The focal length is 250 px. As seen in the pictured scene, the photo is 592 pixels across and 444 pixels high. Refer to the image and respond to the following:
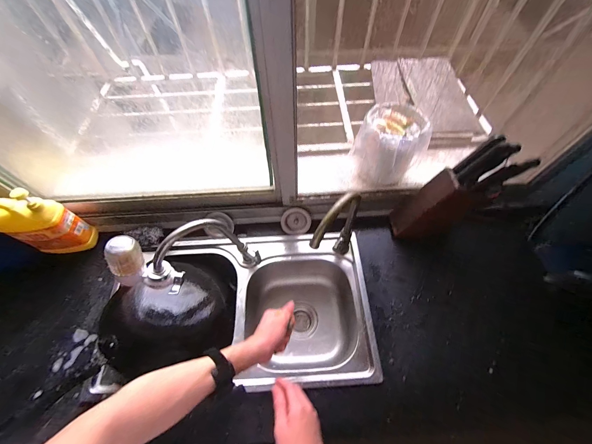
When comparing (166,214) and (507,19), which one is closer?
(166,214)

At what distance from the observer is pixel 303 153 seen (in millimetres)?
847

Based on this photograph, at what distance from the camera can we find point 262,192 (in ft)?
2.312

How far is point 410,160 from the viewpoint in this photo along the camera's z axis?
0.702m

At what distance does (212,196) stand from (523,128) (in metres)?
0.921

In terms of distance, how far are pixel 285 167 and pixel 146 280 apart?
382mm

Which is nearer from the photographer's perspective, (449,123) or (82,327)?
(82,327)

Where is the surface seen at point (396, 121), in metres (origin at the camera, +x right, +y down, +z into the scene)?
(0.267, -0.268, 0.681)

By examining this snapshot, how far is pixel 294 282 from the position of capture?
2.700 feet

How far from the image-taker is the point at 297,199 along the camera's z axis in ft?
2.292

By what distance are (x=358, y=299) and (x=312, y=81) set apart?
0.940 metres

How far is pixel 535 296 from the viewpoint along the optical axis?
2.120 ft

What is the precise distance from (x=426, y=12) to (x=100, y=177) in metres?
1.421

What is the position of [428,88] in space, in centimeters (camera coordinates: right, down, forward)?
(51.8, -52.1, 99.4)

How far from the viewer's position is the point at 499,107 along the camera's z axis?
0.830m

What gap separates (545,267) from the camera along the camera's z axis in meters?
0.634

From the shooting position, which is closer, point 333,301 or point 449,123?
point 333,301

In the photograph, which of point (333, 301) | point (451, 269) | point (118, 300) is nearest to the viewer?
point (118, 300)

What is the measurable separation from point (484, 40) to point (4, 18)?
144.0cm

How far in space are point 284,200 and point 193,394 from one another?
1.536 ft

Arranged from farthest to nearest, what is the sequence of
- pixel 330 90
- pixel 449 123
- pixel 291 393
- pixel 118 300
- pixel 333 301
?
pixel 330 90, pixel 449 123, pixel 333 301, pixel 118 300, pixel 291 393

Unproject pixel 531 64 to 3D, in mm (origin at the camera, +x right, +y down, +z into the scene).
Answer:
(670, -448, 725)

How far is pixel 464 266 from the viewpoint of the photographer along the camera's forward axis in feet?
2.195
